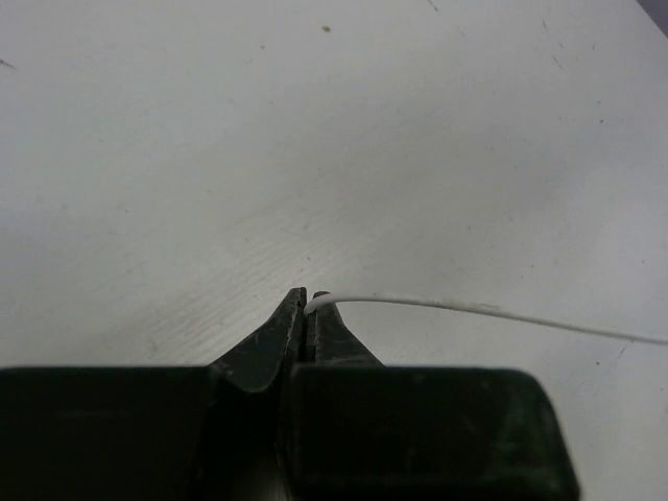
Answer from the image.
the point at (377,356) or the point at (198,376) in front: the point at (198,376)
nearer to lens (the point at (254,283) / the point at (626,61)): the point at (254,283)
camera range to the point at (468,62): 34 centimetres
